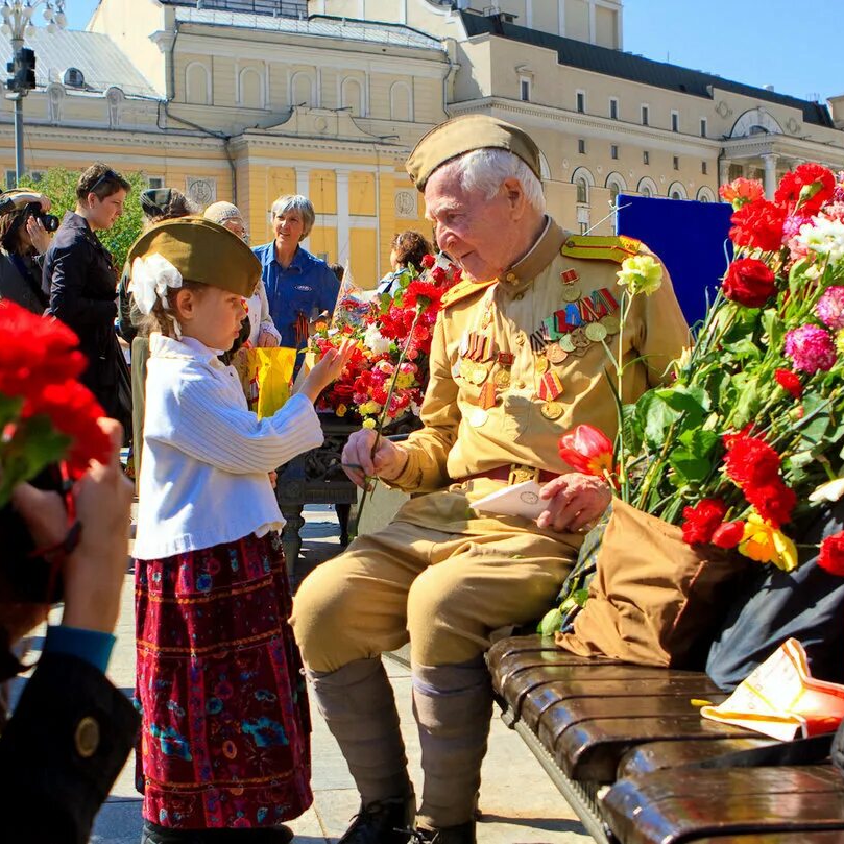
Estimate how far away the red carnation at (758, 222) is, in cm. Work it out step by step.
Opposite edges: (731, 222), (785, 222)
True size ≈ 10.6 cm
Apparent size = 785 - 731 = 54 px
Focal length ≈ 1300 px
Depth = focal length × true size / apparent size = 1300 × 10.6 / 54 = 255.2 cm
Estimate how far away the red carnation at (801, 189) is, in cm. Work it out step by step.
Opposite edges: (775, 192), (834, 191)
True size ≈ 11.8 cm
Apparent size = √((834 - 775)² + (192 - 191)²) = 59 px
Depth = focal length × true size / apparent size = 1300 × 11.8 / 59 = 260.0 cm
